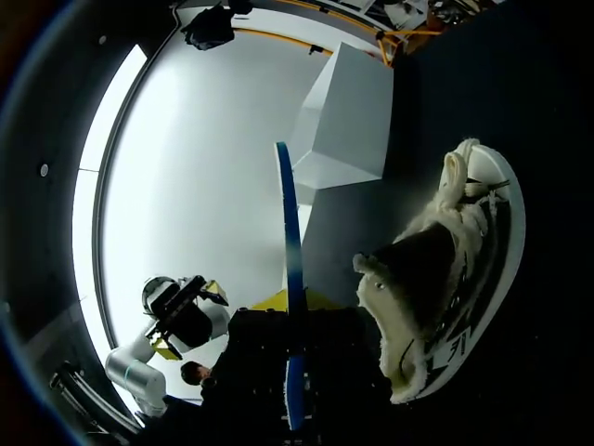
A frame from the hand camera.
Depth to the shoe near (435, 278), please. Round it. The shoe near (435, 278) sits 9cm from the camera.
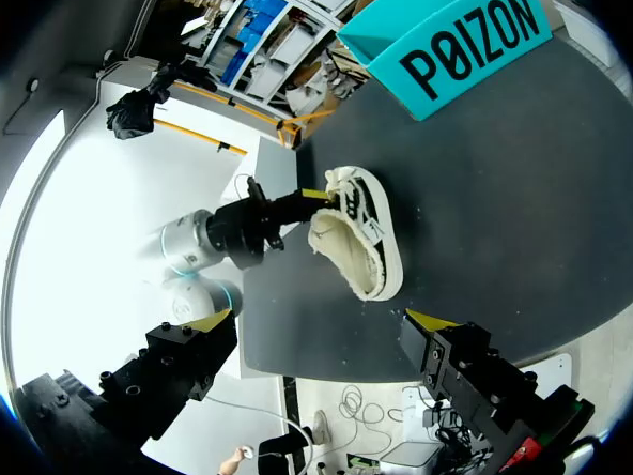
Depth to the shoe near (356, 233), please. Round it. The shoe near (356, 233) sits 31cm from the camera.
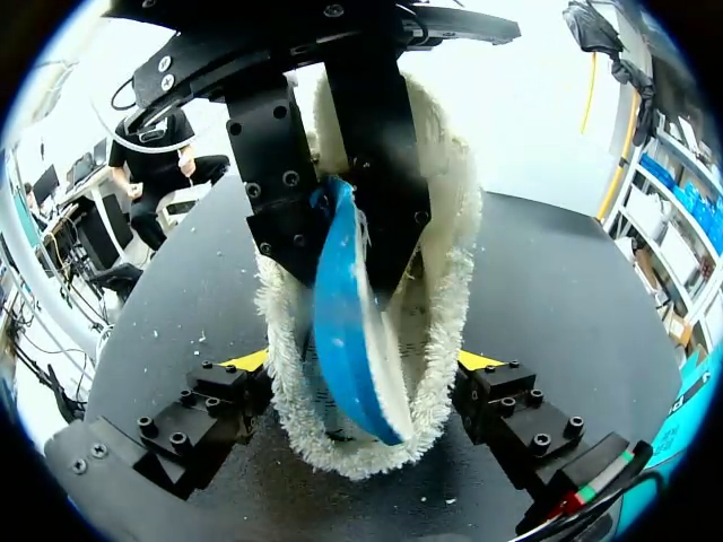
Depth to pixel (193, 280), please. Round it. Pixel (193, 280) sits 15cm from the camera.
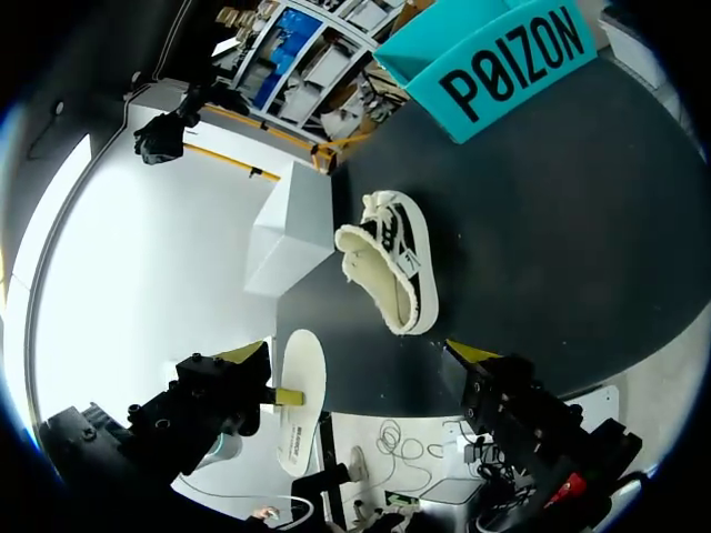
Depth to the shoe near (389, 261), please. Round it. The shoe near (389, 261) sits 30cm from the camera.
